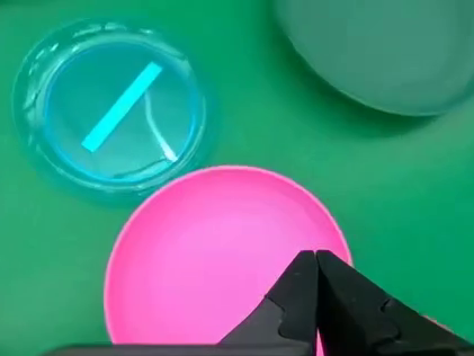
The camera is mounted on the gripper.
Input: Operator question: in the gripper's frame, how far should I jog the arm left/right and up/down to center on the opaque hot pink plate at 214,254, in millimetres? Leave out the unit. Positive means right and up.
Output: -64, -88
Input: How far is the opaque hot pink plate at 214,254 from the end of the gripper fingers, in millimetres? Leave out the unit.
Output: 210
